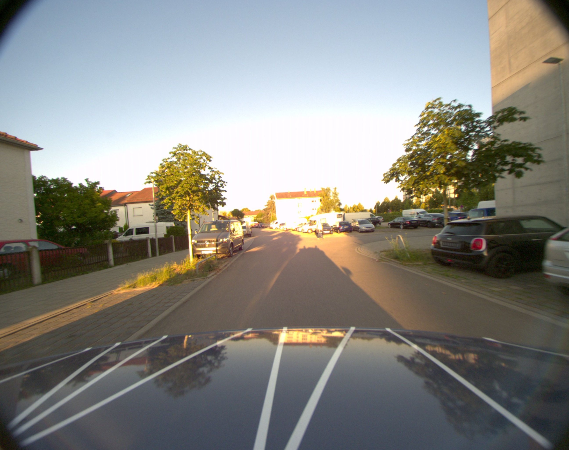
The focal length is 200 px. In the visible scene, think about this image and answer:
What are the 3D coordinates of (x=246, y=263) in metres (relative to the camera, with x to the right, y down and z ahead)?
(-1.77, 1.64, 9.11)

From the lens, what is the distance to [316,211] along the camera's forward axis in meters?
62.6

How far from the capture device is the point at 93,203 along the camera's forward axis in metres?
12.0

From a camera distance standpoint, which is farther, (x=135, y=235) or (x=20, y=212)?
(x=135, y=235)

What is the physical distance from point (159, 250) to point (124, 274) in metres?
4.91

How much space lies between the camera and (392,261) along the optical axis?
7.61 meters

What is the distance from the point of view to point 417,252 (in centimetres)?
894

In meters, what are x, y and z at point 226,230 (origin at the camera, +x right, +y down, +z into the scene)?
(-3.38, 0.20, 11.46)

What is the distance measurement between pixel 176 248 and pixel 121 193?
29.7 meters

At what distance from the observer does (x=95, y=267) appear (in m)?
8.07

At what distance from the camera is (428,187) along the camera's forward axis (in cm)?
792

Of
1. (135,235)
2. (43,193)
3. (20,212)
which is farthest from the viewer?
(135,235)

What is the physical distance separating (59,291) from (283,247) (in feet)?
35.4

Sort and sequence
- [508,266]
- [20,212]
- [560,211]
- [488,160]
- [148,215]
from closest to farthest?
[508,266] → [488,160] → [560,211] → [20,212] → [148,215]

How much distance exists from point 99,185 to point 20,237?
4605mm

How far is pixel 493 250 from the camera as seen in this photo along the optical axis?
456 cm

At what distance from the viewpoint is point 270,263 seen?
8.92m

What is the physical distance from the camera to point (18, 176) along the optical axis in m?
9.10

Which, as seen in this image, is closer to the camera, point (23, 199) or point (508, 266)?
point (508, 266)

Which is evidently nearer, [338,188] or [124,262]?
[124,262]

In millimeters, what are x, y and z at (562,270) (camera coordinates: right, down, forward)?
(4405, 691, 3178)

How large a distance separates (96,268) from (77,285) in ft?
7.04

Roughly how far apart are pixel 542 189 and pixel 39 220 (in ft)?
78.4
